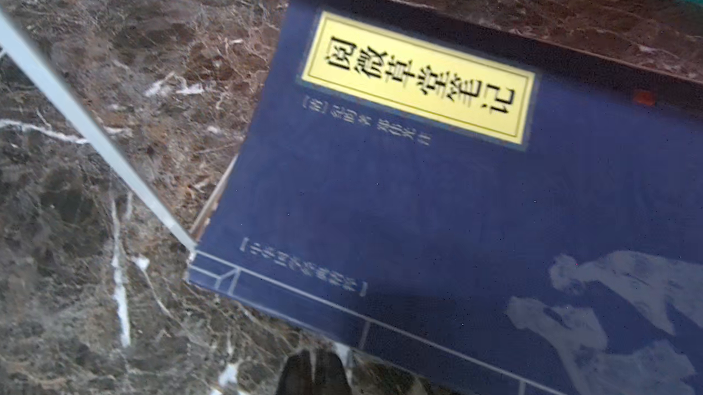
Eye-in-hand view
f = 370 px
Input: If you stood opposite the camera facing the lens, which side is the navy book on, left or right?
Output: left
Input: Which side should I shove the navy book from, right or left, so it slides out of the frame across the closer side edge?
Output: left
